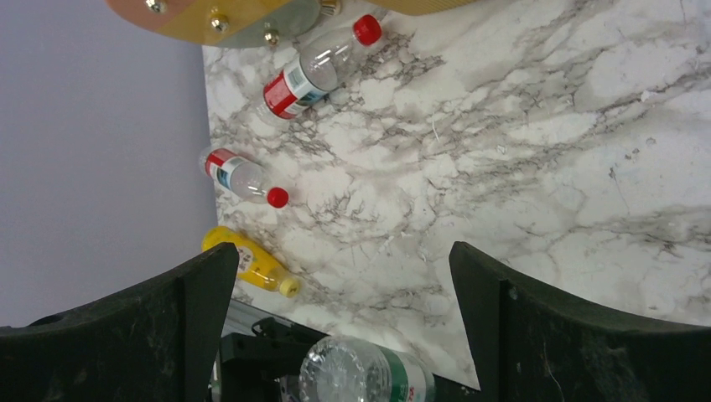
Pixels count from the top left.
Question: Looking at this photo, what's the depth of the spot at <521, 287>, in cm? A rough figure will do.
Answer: The camera is 9 cm from the spot at <521, 287>.

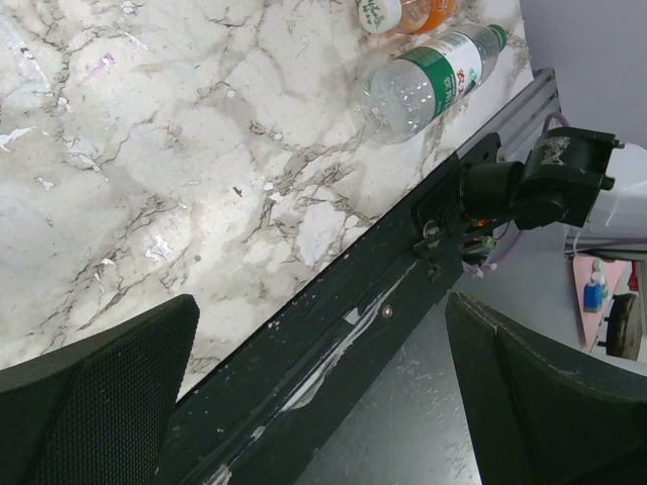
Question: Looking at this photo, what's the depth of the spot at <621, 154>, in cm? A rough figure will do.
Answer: The camera is 38 cm from the spot at <621, 154>.

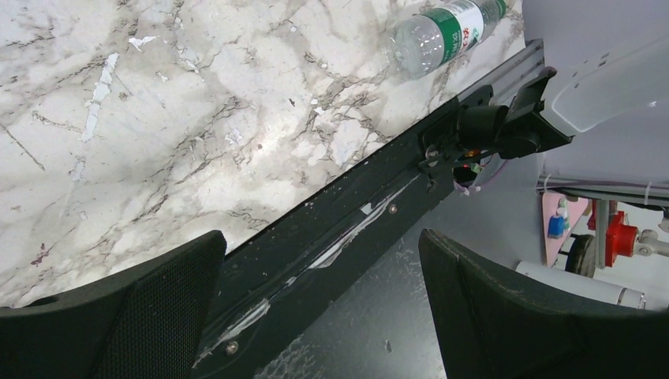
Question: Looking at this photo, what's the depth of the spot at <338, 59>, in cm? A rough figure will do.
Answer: The camera is 35 cm from the spot at <338, 59>.

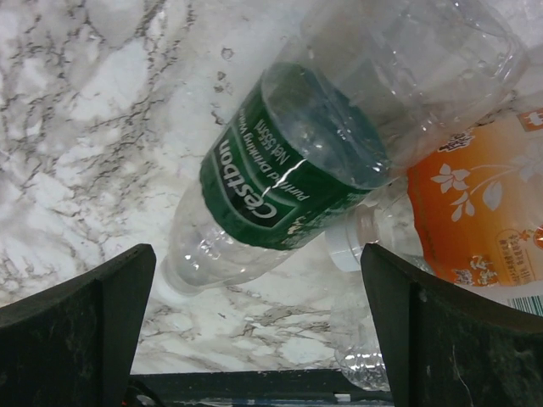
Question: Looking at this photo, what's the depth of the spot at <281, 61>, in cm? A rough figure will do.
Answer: The camera is 16 cm from the spot at <281, 61>.

